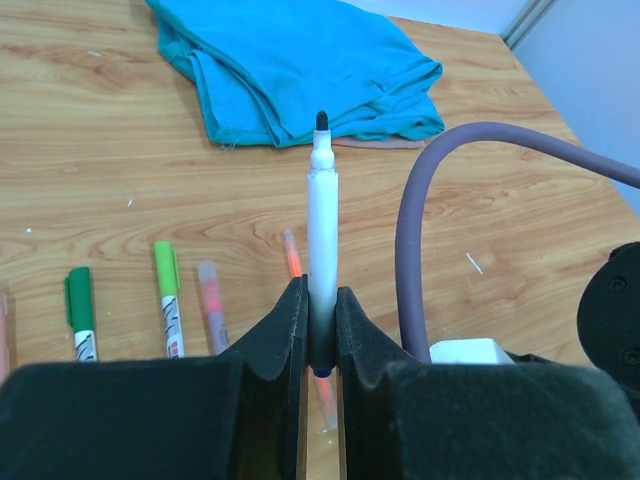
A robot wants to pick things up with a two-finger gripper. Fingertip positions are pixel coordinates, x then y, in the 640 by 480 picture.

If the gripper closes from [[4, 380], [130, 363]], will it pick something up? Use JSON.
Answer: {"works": false, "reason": "slips"}

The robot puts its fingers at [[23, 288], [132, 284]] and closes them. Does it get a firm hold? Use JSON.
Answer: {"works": true}

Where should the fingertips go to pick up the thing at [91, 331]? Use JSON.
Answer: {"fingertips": [[71, 254], [92, 383]]}

